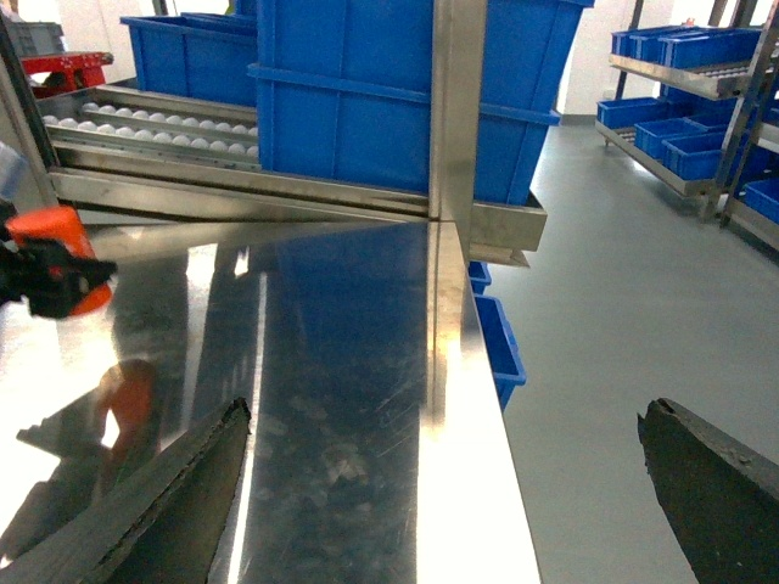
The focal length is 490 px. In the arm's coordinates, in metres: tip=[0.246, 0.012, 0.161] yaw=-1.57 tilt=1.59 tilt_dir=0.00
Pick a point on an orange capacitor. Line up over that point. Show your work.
Orange capacitor: pixel (71, 231)
Where the gripper would land: below the picture
Offset right in the picture ≈ -0.274 m
Offset up in the picture ≈ 0.282 m
Picture right, in the arm's axes = (cos(yaw), sin(yaw)) = (cos(-1.57), sin(-1.57)) = (0.001, -1.000)
Picture up, in the arm's axes = (-sin(yaw), cos(yaw)) = (1.000, 0.001)
Move = offset right * picture right + offset up * picture up = -0.274 * (0.001, -1.000) + 0.282 * (1.000, 0.001) = (0.282, 0.274) m
Goal = tip + move = (0.246, 0.012) + (0.282, 0.274) = (0.528, 0.286) m
Distance to move = sqrt(0.282^2 + 0.274^2) = 0.393 m
Already lined up (within 0.02 m)? 0.393 >= 0.02, so no
